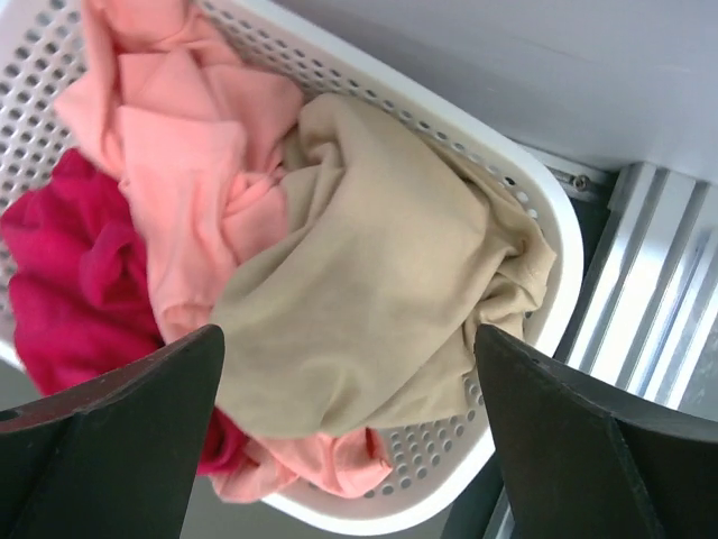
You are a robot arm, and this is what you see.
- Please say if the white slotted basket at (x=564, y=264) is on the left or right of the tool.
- Right, no doubt.
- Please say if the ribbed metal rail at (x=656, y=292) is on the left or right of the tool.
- Right, no doubt.
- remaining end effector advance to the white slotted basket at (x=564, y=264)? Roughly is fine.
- Looks like 7 centimeters.
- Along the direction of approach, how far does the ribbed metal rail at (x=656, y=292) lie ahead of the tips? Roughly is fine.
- 11 centimeters or so.
